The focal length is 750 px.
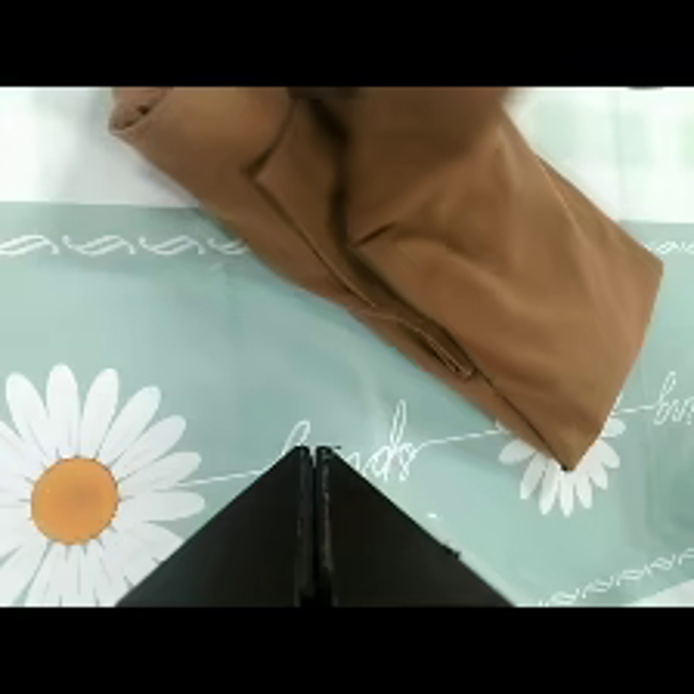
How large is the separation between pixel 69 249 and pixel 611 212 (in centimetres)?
37.5

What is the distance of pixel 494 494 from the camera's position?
456mm

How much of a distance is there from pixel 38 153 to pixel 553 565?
1.260ft

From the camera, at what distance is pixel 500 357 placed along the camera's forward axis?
0.427 m

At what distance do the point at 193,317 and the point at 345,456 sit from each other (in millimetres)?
112

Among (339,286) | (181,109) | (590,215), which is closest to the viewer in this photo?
(181,109)

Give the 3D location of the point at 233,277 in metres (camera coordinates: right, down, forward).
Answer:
(-0.045, -0.041, 0.374)

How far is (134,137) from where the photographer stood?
13.36 inches

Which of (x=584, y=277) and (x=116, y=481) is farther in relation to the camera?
(x=584, y=277)

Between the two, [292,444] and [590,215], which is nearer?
[292,444]

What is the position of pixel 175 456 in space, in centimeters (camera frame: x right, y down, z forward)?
(-7.0, 4.7, 35.4)

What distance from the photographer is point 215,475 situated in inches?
14.32

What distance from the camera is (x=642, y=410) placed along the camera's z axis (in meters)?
0.532

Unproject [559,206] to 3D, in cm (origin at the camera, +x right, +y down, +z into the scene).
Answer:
(14.2, -9.3, 44.9)

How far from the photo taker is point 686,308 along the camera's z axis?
1.850 ft

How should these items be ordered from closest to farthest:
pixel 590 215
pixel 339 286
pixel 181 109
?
1. pixel 181 109
2. pixel 339 286
3. pixel 590 215

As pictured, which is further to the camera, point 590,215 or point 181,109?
point 590,215

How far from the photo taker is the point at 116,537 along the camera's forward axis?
1.105 ft

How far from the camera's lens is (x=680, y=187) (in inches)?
22.27

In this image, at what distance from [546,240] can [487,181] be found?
62mm

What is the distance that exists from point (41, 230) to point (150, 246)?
49 mm

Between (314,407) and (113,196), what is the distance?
0.146 metres

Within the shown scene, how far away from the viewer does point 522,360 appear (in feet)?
1.412
